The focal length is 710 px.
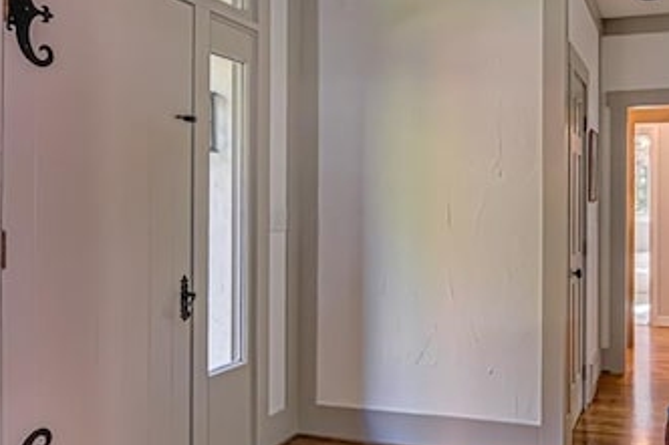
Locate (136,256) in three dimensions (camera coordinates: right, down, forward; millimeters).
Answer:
(-771, 130, 2984)

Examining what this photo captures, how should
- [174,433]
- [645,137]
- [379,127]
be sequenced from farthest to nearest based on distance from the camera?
[645,137] > [379,127] > [174,433]

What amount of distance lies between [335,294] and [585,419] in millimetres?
1736

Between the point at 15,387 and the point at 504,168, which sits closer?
the point at 15,387

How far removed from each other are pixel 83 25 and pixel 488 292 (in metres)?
2.24

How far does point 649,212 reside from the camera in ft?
24.3

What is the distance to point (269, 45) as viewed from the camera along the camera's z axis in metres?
3.82

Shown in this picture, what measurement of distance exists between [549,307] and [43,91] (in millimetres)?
2436

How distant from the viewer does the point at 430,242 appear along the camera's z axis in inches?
150

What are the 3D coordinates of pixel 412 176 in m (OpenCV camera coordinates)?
(0.43, -0.25, 3.83)

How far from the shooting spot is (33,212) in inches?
99.9

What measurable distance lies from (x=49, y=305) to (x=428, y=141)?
2.00m

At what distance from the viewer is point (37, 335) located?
2.58m

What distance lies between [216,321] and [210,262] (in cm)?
30

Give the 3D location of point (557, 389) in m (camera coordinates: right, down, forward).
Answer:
(1.12, 0.84, 3.51)

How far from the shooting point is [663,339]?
6.63 meters

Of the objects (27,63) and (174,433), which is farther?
(174,433)

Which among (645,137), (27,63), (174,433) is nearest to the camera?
(27,63)

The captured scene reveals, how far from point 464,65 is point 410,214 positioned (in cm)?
85

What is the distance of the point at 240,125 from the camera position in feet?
12.0

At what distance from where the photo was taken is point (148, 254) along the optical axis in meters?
3.05

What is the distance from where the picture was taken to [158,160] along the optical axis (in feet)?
10.1

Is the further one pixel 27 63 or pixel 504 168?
pixel 504 168
